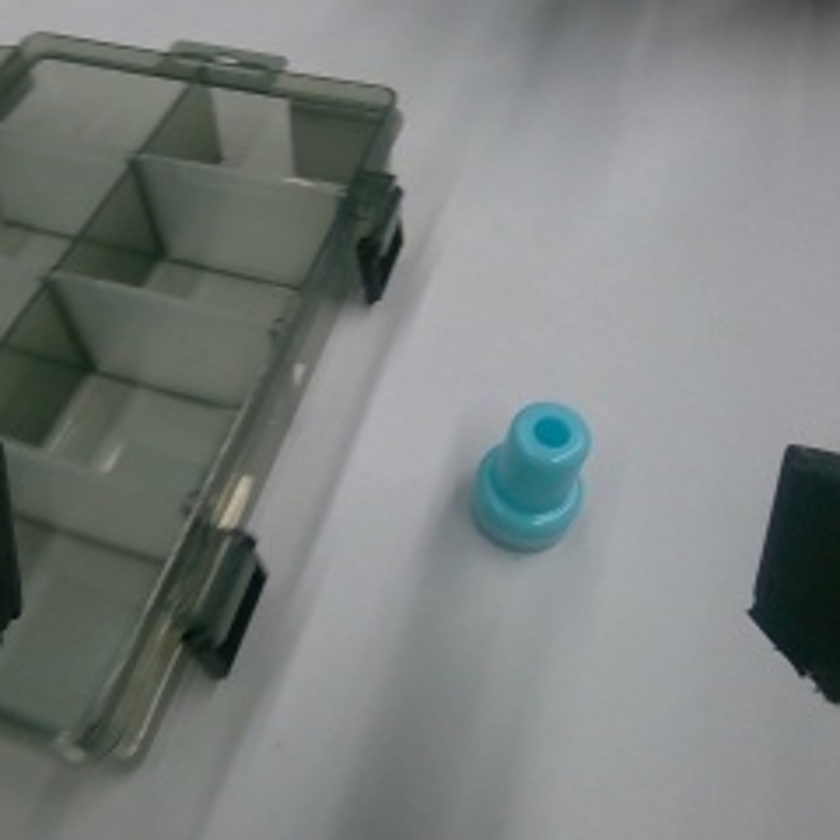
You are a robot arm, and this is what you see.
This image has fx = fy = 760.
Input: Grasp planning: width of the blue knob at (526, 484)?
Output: My estimate is 2.5 centimeters.
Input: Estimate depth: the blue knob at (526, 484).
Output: Depth: 17.2 centimeters.
